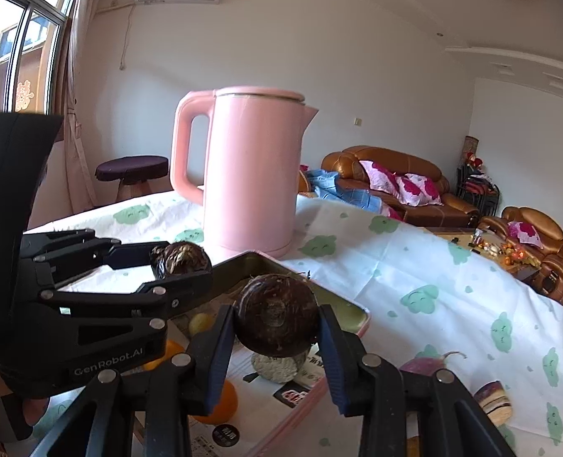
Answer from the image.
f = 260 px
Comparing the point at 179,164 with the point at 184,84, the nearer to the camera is the point at 179,164.
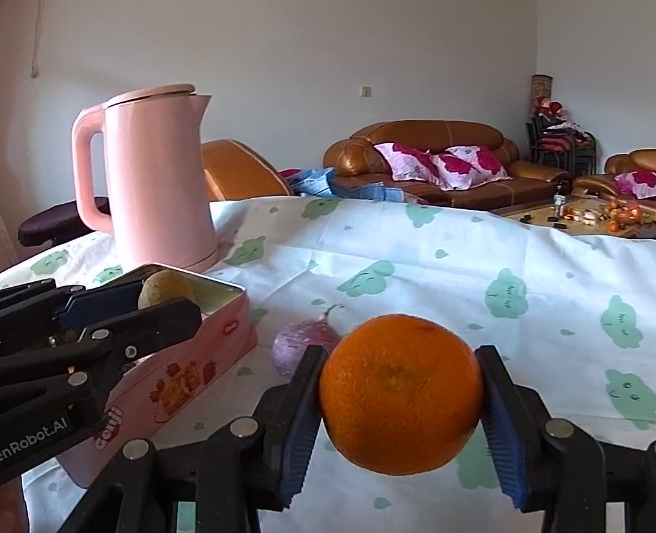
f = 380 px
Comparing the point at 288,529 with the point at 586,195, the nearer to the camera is the point at 288,529.
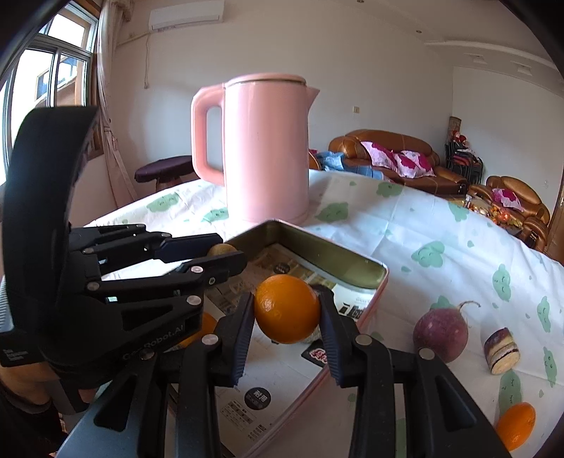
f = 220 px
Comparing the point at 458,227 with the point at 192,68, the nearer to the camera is the point at 458,227.
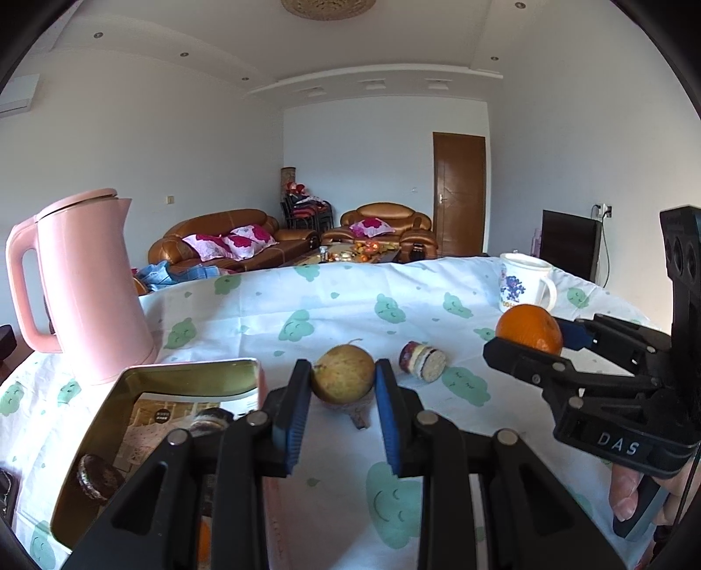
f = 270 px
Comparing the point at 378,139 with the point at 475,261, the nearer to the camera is the point at 475,261.
